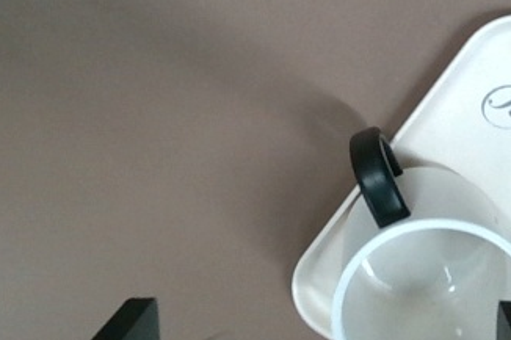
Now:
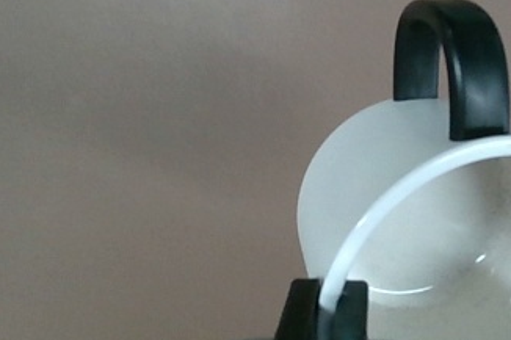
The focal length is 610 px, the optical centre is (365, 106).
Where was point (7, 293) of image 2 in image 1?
out of view
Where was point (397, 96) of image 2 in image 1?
moved
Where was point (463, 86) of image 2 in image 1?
moved
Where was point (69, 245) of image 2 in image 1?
out of view
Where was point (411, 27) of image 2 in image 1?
moved
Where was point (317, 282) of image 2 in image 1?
on the gripper
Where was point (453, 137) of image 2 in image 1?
moved
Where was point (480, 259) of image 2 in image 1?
moved
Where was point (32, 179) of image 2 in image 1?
out of view
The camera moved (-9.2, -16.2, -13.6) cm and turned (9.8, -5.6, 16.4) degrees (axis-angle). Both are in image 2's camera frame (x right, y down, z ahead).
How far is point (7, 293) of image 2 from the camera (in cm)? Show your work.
Match in image 1: out of view, so can't triangulate
Depth by eye ≈ 48.9 cm
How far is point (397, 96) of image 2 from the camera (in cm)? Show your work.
Match in image 1: it moved, so can't triangulate
Depth by eye ≈ 20.4 cm
